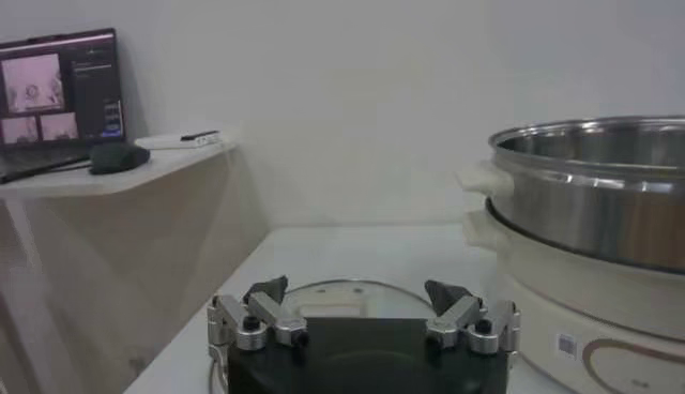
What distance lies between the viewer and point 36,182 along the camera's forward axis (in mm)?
505

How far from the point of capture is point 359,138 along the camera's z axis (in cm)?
72.7

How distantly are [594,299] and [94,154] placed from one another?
2.077ft

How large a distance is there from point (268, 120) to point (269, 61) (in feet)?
0.389

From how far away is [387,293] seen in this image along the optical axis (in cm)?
52.2

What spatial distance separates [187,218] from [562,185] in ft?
2.657

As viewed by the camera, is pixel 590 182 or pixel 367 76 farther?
pixel 367 76

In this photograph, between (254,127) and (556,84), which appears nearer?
(556,84)

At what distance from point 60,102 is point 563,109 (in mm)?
1052

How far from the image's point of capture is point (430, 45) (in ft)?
2.151

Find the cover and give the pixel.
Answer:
(332,303)

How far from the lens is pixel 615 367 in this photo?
0.288 m

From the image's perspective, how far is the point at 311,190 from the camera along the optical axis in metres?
0.777

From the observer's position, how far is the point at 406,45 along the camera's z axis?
2.176 feet

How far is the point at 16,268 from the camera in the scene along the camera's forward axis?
3.119 ft

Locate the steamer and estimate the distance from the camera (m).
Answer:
(599, 192), 0.259 m

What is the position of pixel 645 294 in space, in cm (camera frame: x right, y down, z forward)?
(22.1, 7.0, 25.5)

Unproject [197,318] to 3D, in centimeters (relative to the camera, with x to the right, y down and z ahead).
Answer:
(-22.0, 17.9, 52.4)

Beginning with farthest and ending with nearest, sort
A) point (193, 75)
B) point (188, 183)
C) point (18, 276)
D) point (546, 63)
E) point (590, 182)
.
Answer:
1. point (18, 276)
2. point (188, 183)
3. point (193, 75)
4. point (546, 63)
5. point (590, 182)
